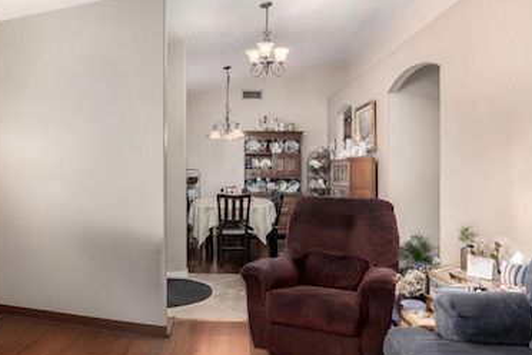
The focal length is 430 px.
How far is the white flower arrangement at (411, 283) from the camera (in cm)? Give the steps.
Opposite edges: (395, 285), (427, 285)
Real size: about 19.7 cm
Size in pixels = 427 - 395 = 32 px
Depth = focal length * real size / size in pixels = 430 * 19.7 / 32 = 264.7 cm
